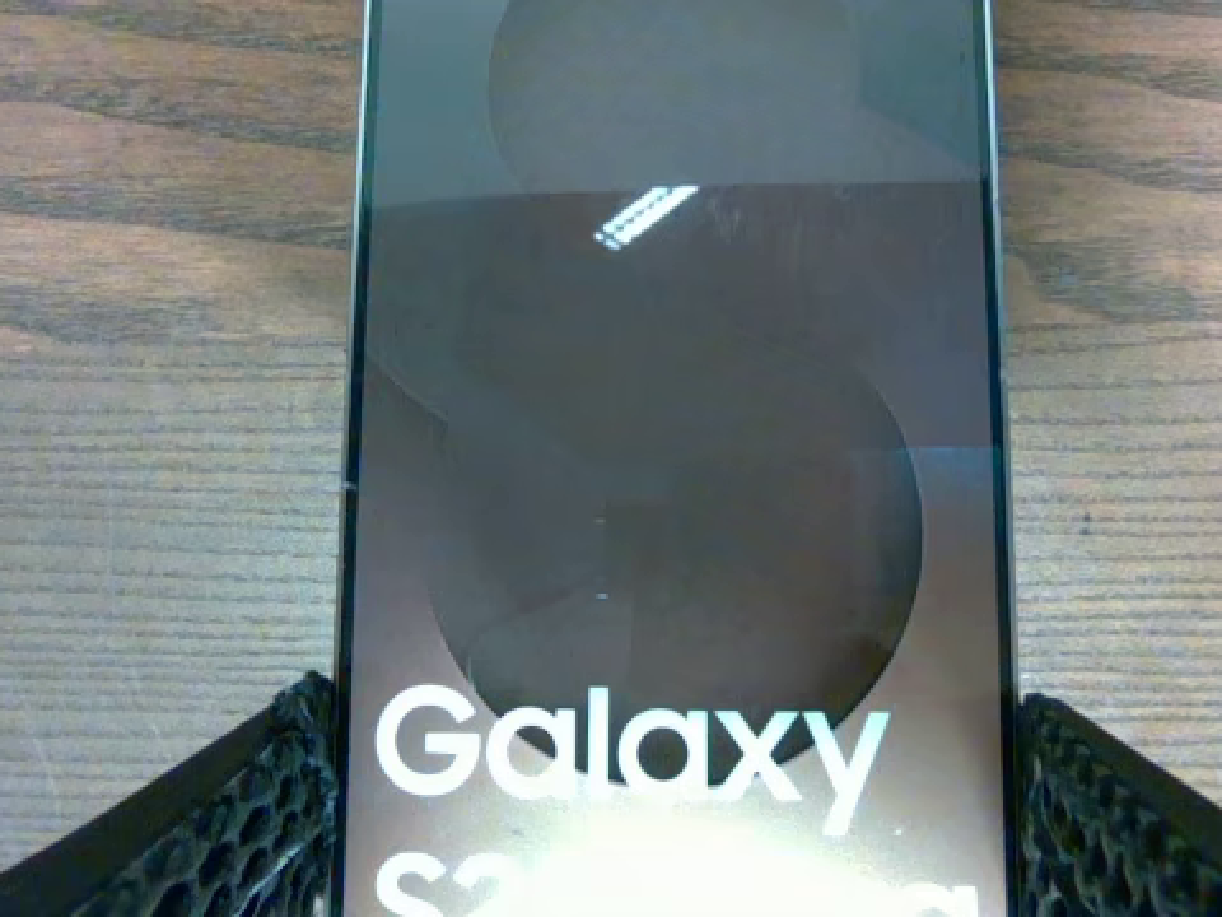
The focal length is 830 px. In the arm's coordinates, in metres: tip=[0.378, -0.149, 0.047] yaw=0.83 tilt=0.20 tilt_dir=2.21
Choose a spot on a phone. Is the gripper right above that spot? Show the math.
Phone: at (675, 599)
Spot straight below the gripper: (670, 752)
Error right in the image ≈ 0.001 m
Error up in the image ≈ 0.018 m
Image right, in the arm's axes = (cos(yaw), sin(yaw)) = (cos(0.83), sin(0.83)) = (0.675, 0.738)
Image up, in the arm's axes = (-sin(yaw), cos(yaw)) = (-0.738, 0.675)
Move = error right · image right + error up · image up = 0.001 · (0.675, 0.738) + 0.018 · (-0.738, 0.675) = (-0.013, 0.013) m
Goal = tip + move = (0.378, -0.149) + (-0.013, 0.013) = (0.365, -0.136) m
Distance to move = √((-0.013)² + 0.013²) = 0.018 m
Lined up (within 0.02 m)? 0.018 < 0.02, so yes
